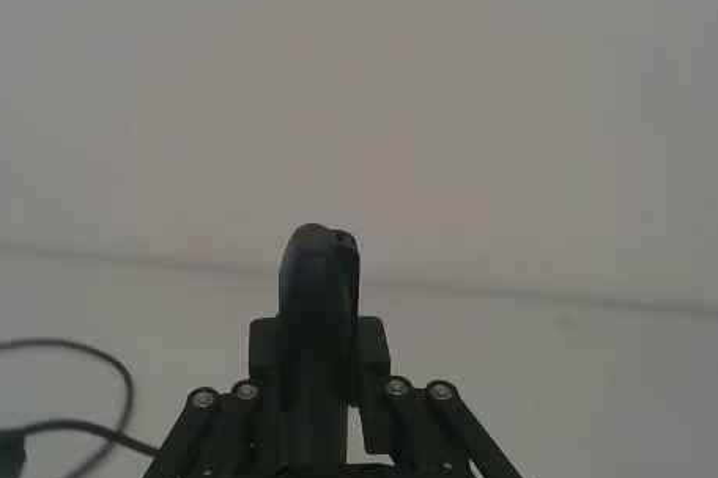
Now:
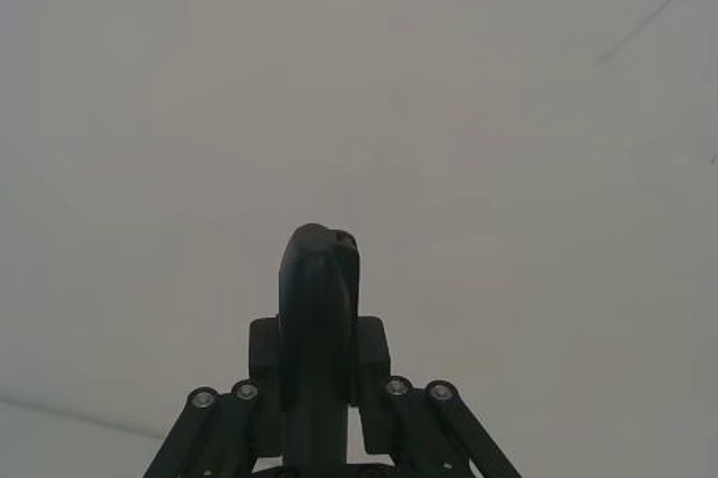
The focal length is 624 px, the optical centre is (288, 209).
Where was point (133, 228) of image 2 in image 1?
[57, 58]
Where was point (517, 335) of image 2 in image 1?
[406, 132]
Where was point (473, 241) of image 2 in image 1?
[368, 49]
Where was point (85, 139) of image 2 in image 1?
out of view
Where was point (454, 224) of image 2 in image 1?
[352, 34]
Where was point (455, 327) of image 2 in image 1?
[354, 129]
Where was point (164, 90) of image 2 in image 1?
out of view
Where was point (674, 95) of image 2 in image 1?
out of view
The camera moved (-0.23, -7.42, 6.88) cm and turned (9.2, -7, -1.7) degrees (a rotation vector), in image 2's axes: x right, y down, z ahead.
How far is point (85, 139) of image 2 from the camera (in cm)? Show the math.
In image 1: out of view, so can't triangulate
Depth by eye ≈ 60.1 cm
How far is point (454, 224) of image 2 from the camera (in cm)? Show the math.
In image 1: (352, 34)
Lens distortion: small
Corrected for the turn = (352, 34) rotated by (-9.2, 7, 1.7) degrees = (431, 139)
Parallax in y = 139 - 224 = -85 px
Pixels from centre = 139 - 209 = -70 px
Depth = (focal length × move down - pixels from centre × move ahead) / parallax = (624 × (-7.42) - (-70) × 6.88) / (-85) = (-4630.08 - (-481.6)) / (-85) = -4148.48 / (-85) = 48.8 cm
